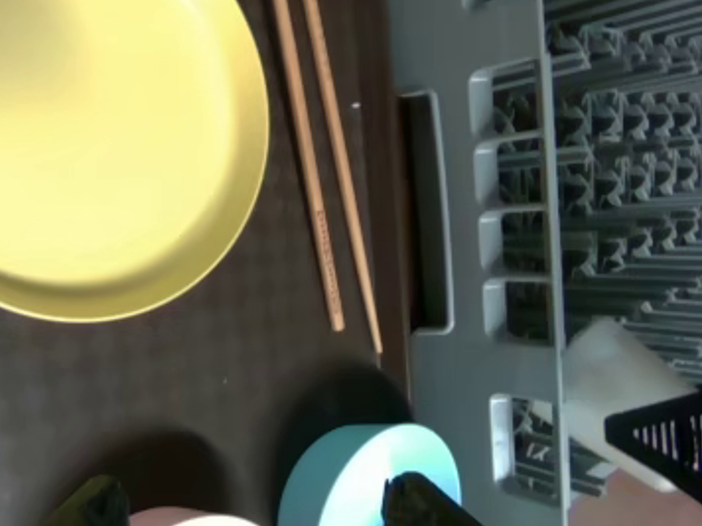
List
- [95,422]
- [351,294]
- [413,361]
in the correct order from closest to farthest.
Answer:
1. [95,422]
2. [351,294]
3. [413,361]

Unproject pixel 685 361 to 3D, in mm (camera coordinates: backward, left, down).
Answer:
(-647, -306, 93)

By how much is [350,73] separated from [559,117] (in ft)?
0.708

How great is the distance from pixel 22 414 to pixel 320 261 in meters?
0.181

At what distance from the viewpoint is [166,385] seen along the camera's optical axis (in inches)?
12.01

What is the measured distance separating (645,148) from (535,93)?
320 millimetres

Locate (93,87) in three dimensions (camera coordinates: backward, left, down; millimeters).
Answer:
(-275, 115, -79)

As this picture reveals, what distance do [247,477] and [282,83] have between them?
0.711ft

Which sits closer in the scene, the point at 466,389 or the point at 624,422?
the point at 624,422

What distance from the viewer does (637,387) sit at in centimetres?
37.6

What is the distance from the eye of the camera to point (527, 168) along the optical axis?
0.372 meters

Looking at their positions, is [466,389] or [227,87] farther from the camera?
[466,389]

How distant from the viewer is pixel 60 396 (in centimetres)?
26.7

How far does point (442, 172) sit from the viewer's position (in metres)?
0.400

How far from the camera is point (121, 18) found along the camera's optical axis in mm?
284

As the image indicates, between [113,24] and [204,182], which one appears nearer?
[113,24]

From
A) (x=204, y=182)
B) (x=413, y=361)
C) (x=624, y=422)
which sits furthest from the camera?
(x=413, y=361)

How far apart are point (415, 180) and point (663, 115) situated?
356 mm

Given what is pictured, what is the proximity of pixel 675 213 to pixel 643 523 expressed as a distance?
0.316 metres

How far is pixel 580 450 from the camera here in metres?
0.414

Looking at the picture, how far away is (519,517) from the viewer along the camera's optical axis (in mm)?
399

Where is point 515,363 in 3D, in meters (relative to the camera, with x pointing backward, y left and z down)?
(-0.387, -0.092, 0.058)

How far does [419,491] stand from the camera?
0.084 meters
